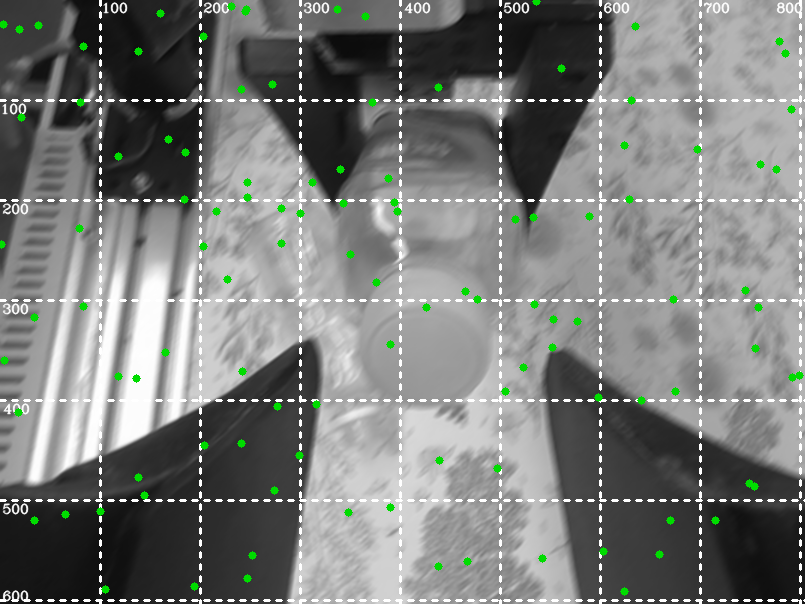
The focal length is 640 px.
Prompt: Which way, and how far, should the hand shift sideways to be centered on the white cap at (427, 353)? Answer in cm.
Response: left by 0.1 cm

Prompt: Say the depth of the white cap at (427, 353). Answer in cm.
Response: 15.1 cm

